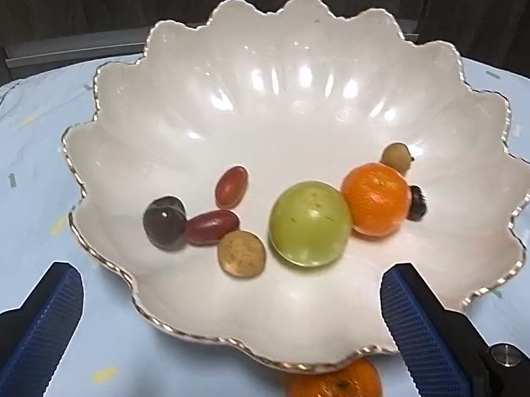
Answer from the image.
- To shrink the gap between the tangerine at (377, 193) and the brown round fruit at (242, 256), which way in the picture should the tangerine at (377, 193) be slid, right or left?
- Left.
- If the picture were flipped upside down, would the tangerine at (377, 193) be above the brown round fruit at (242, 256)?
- No.
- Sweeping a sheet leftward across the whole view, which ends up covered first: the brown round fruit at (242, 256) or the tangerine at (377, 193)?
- The tangerine.
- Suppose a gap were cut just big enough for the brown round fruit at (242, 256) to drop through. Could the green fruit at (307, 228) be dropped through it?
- No.
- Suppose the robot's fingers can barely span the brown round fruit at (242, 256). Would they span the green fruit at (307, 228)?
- No.
